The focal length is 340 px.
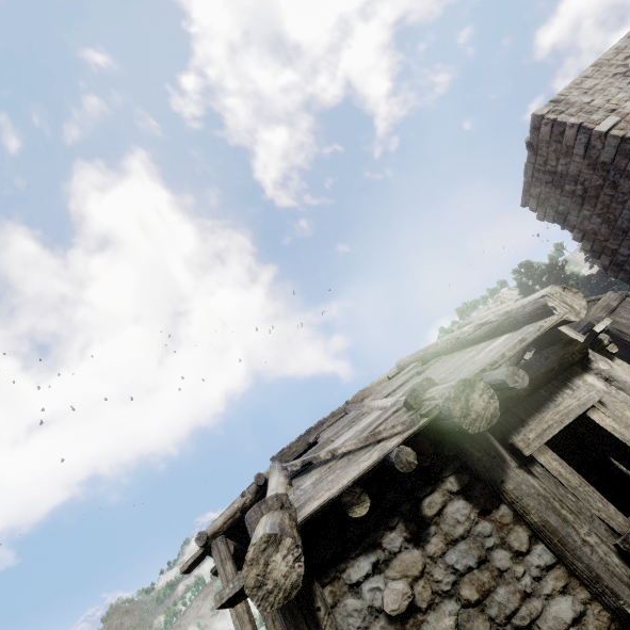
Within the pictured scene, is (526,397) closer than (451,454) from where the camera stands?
No

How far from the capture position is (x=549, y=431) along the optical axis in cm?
409

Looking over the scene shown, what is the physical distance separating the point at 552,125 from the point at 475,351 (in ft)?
34.3

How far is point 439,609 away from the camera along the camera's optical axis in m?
3.21

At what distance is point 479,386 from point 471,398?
6.6 inches

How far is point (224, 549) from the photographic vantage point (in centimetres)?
825

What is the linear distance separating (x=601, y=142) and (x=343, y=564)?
45.0ft

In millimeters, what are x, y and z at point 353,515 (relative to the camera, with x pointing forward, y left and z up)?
(3543, -407, -2091)

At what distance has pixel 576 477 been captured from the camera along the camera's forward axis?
3.76 metres

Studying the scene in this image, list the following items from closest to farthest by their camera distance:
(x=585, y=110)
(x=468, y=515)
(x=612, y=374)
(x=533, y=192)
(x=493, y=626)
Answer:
(x=493, y=626), (x=468, y=515), (x=612, y=374), (x=585, y=110), (x=533, y=192)

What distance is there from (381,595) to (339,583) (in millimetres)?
422

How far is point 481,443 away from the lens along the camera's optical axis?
3.94 metres

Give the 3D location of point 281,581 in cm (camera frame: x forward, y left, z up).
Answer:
(298, 28, -233)

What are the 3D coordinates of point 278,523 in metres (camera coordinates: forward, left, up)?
(3.44, 0.36, -2.11)

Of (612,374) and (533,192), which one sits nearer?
(612,374)

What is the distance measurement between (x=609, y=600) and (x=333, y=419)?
6.97 meters

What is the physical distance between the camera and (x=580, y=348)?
4.70 m

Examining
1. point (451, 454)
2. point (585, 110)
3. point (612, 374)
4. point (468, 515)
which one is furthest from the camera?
point (585, 110)

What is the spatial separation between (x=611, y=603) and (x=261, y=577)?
121 inches

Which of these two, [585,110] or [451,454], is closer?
[451,454]

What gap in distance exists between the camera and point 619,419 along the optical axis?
406 cm

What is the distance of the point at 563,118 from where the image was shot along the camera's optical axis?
438 inches

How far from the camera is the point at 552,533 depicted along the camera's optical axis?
332 centimetres
